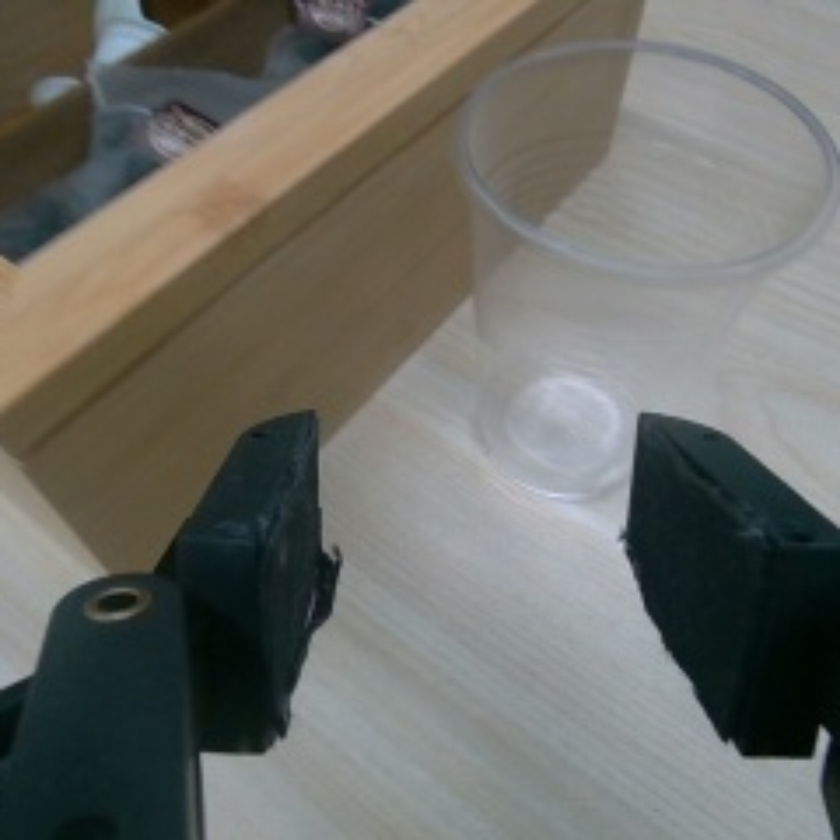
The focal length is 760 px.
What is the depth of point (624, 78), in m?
0.164
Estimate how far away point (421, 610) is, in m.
0.188
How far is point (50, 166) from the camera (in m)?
0.188
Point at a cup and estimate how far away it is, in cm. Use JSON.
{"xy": [649, 166], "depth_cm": 17.7}
